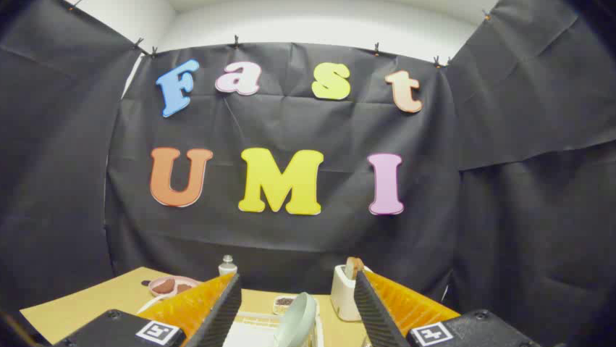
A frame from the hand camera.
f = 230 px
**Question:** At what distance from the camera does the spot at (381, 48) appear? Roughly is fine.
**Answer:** ~1132 mm

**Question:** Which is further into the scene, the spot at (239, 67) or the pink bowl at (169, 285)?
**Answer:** the spot at (239, 67)

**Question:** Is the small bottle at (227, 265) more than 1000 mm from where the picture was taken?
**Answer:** no

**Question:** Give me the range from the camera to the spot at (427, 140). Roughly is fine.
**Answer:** ~1038 mm

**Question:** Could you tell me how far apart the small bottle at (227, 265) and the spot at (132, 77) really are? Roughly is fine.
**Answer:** ~1273 mm

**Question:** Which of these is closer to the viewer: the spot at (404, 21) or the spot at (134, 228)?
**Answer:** the spot at (134, 228)

